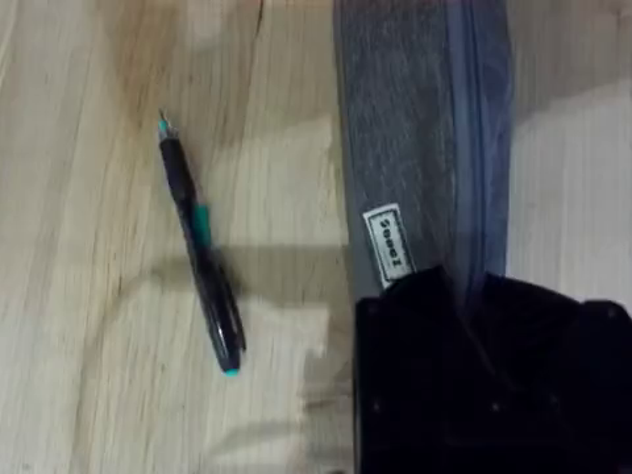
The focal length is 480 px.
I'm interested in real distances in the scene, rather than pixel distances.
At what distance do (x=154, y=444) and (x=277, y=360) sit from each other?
0.075 meters

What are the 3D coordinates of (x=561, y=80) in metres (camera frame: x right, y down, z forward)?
(0.143, -0.091, 0.273)

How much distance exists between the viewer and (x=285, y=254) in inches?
10.37

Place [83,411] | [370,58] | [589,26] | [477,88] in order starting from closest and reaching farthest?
1. [477,88]
2. [370,58]
3. [83,411]
4. [589,26]

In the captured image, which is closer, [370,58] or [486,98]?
[486,98]

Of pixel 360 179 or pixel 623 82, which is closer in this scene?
pixel 360 179

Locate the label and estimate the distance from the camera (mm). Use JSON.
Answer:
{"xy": [387, 246], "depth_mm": 208}

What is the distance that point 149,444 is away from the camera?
252 mm

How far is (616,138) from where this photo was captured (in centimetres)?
26.7

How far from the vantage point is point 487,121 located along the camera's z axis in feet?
0.598

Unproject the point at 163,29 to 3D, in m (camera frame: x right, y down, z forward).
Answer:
(-0.087, -0.119, 0.282)

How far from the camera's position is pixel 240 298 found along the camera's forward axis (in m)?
0.261

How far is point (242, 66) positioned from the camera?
0.912 feet

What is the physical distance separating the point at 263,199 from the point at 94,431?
0.490 ft

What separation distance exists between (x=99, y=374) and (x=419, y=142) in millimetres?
201

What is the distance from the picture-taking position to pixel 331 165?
26.9cm

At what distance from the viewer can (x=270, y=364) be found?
0.256 meters

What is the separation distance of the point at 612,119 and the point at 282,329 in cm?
22.4
